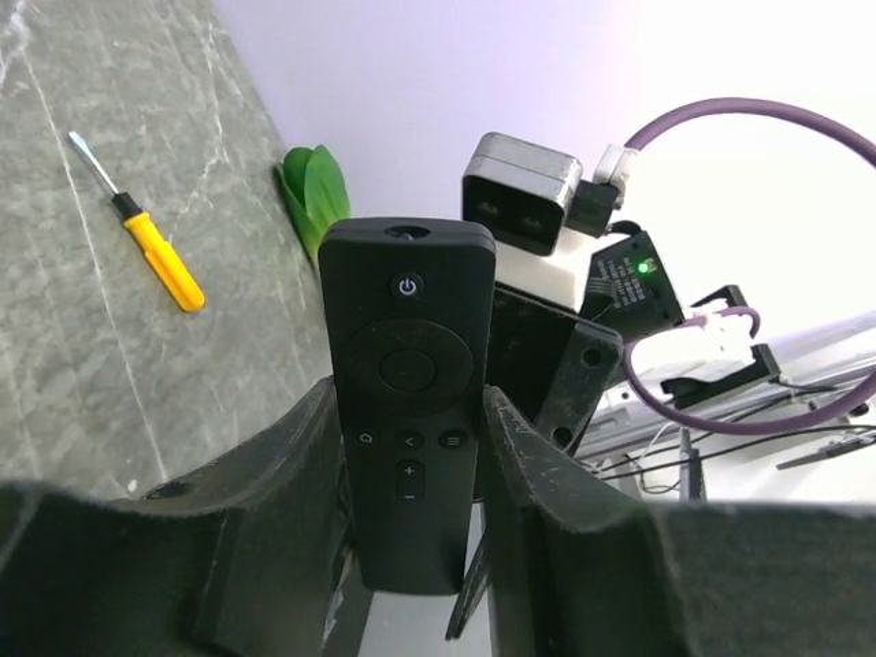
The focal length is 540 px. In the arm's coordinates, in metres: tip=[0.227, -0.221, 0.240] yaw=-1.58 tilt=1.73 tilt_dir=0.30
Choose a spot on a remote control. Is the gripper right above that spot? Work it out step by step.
Remote control: pixel (407, 411)
Spot straight below the gripper: left of the image
Gap right in the image ≈ -0.002 m
Gap up in the image ≈ -0.008 m
Image right, in the arm's axes = (cos(yaw), sin(yaw)) = (cos(-1.58), sin(-1.58)) = (-0.009, -1.000)
Image up, in the arm's axes = (-sin(yaw), cos(yaw)) = (1.000, -0.009)
Move = gap right × image right + gap up × image up = -0.002 × (-0.009, -1.000) + (-0.008) × (1.000, -0.009) = (-0.008, 0.002) m
Goal = tip + move = (0.227, -0.221) + (-0.008, 0.002) = (0.219, -0.219) m
Distance to move = √((-0.008)² + 0.002²) = 0.008 m
Lined up (within 0.02 m)? 0.008 < 0.02, so yes
